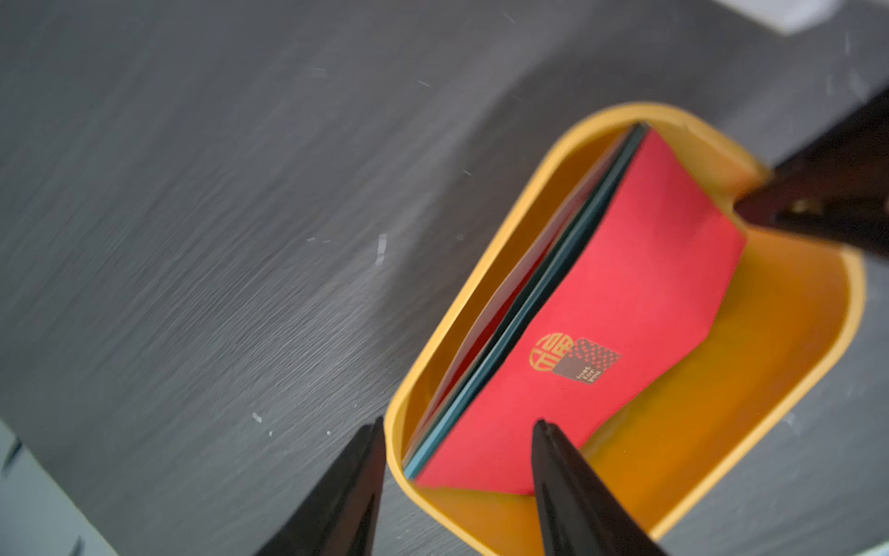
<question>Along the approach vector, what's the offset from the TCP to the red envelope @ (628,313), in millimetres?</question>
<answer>About 67 millimetres, forward only.</answer>
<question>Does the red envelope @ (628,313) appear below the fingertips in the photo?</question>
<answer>No.</answer>
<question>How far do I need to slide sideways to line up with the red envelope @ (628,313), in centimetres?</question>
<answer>Probably 8.8 centimetres right.</answer>
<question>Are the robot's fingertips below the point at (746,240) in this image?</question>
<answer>Yes.</answer>
